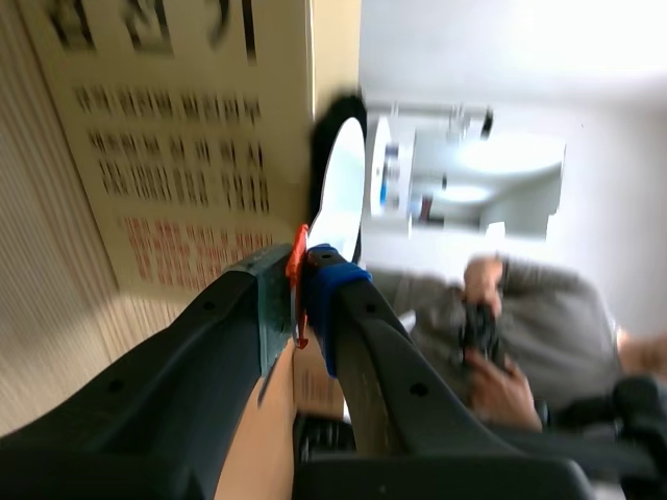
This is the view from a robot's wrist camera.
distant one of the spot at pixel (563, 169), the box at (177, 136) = The spot at pixel (563, 169).
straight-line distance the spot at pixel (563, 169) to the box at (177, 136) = 271cm.
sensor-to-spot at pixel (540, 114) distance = 244cm.
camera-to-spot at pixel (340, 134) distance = 14cm.
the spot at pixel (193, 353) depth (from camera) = 7cm.
